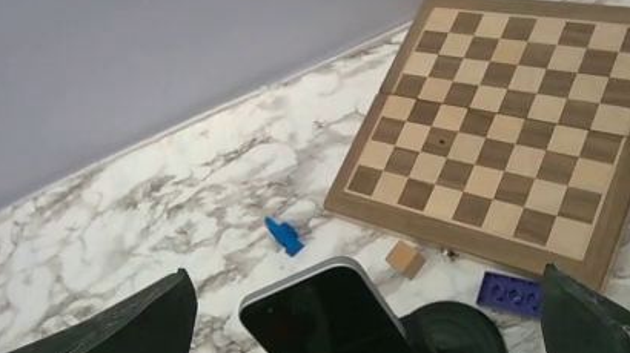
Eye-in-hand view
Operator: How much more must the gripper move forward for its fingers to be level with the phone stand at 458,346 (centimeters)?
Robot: around 16.3 cm
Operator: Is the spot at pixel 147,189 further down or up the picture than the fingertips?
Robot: up
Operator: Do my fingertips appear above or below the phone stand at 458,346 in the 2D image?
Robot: above
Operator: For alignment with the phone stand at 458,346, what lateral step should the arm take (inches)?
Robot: 2.6 in right
